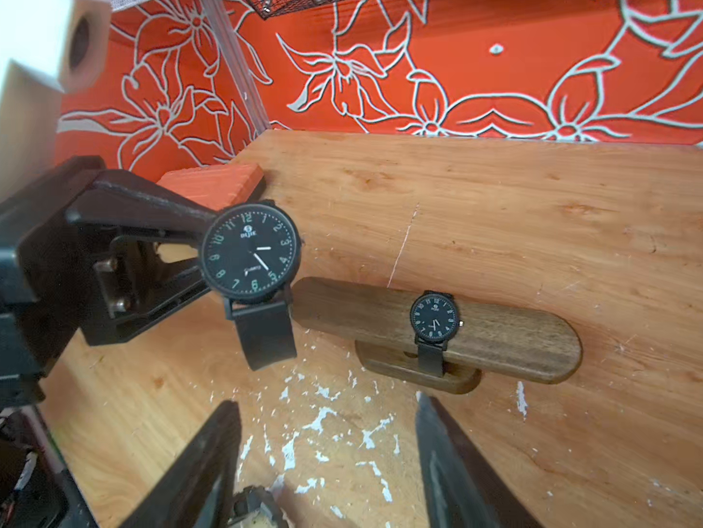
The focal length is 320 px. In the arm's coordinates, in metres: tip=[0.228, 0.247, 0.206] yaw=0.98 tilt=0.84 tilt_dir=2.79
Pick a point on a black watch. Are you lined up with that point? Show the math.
Black watch: at (434, 321)
Where the gripper would land if lowered vertically: (390, 377)
Offset right in the picture ≈ 0.038 m
Offset up in the picture ≈ 0.038 m
Picture right, in the arm's axes = (cos(yaw), sin(yaw)) = (cos(0.98), sin(0.98)) = (0.557, 0.830)
Picture up, in the arm's axes = (-sin(yaw), cos(yaw)) = (-0.830, 0.557)
Move = offset right × picture right + offset up × picture up = 0.038 × (0.557, 0.830) + 0.038 × (-0.830, 0.557) = (-0.010, 0.053) m
New position = tip + move = (0.228, 0.247) + (-0.010, 0.053) = (0.218, 0.300) m
Length of the move = √((-0.010)² + 0.053²) = 0.054 m
Lined up (within 0.02 m)? 0.054 ≥ 0.02, so no
